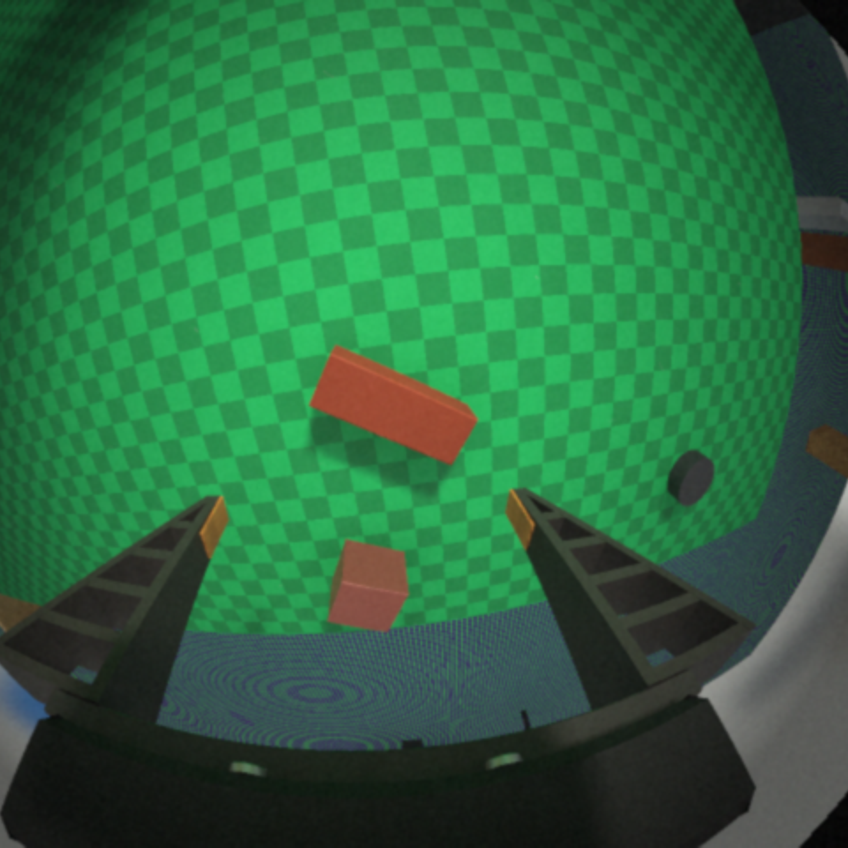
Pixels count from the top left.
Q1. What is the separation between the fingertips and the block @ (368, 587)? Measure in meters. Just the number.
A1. 0.113

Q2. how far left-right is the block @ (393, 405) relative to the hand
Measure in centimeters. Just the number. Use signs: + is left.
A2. -1.4

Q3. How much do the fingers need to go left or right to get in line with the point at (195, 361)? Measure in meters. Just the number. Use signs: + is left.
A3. +0.096

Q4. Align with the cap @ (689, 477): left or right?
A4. right

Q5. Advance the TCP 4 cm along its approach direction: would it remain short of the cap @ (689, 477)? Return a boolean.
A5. True

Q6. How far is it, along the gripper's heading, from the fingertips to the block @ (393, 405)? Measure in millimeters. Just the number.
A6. 73

